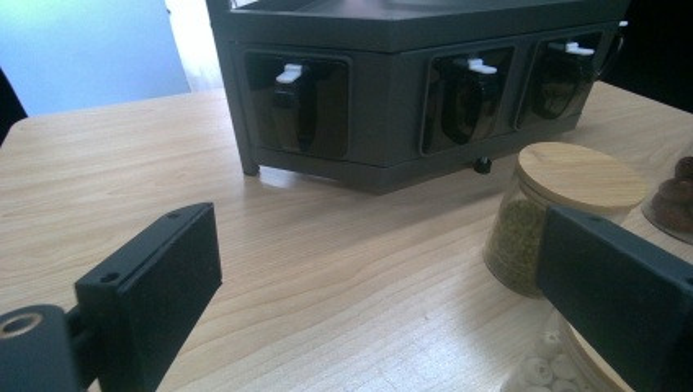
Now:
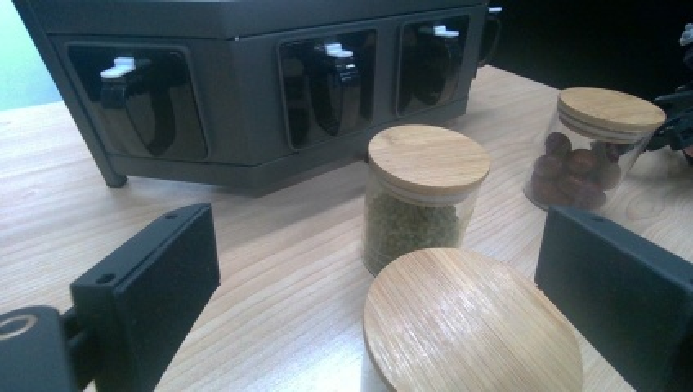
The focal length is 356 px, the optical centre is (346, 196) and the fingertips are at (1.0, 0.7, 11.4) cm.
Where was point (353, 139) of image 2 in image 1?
[473, 148]
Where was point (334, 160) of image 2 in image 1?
[449, 167]
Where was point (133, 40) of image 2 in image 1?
[303, 49]
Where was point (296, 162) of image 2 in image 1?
[420, 166]
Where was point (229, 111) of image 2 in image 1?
[375, 117]
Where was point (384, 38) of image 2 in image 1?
[520, 54]
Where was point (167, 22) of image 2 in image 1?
[338, 35]
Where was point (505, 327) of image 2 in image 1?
out of view
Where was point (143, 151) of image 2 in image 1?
[294, 146]
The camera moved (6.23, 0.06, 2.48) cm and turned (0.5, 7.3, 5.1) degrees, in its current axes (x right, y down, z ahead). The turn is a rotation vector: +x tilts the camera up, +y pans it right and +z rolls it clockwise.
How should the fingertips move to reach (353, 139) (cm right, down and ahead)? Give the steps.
In image 1: (473, 148)
Lens distortion: small
Without the rotation = (473, 148) rotated by (-0.5, -7.3, -5.1) degrees = (419, 144)
Shift in x = 419 - 353 = 66 px
Pixels from centre = 419 - 346 = 73 px
Depth = (focal length * move right - pixels from centre * move ahead) / shift = (356 * 6.23 - 73 * 2.48) / 66 = (2217.88 - 181.04) / 66 = 2036.84 / 66 = 30.9 cm
Right of the camera = (x - centre x) * depth / focal length = (353 - 346) * 30.9 / 356 = 0.6 cm
Down from the camera = (y - centre y) * depth / focal length = (139 - 196) * 30.9 / 356 = -4.9 cm
From the fingertips = (right, down, depth) - fingertips = (0.6, -4.9, 30.9) - (1.0, 0.7, 11.4) = (-0.4, -5.6, 19.5) cm
Between the fingers? no
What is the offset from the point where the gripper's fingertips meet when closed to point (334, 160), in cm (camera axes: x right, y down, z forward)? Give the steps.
In image 1: (449, 167)
Lens distortion: small
Without the rotation = (449, 167) rotated by (-0.5, -7.3, -5.1) degrees = (399, 164)
Shift in x = 399 - 334 = 65 px
Pixels from centre = 399 - 346 = 53 px
Depth = (focal length * move right - pixels from centre * move ahead) / shift = (356 * 6.23 - 53 * 2.48) / 65 = (2217.88 - 131.44) / 65 = 2086.44 / 65 = 32.1 cm
Right of the camera = (x - centre x) * depth / focal length = (334 - 346) * 32.1 / 356 = -1.1 cm
Down from the camera = (y - centre y) * depth / focal length = (160 - 196) * 32.1 / 356 = -3.2 cm
From the fingertips = (right, down, depth) - fingertips = (-1.1, -3.2, 32.1) - (1.0, 0.7, 11.4) = (-2.1, -3.9, 20.7) cm
Between the fingers? no
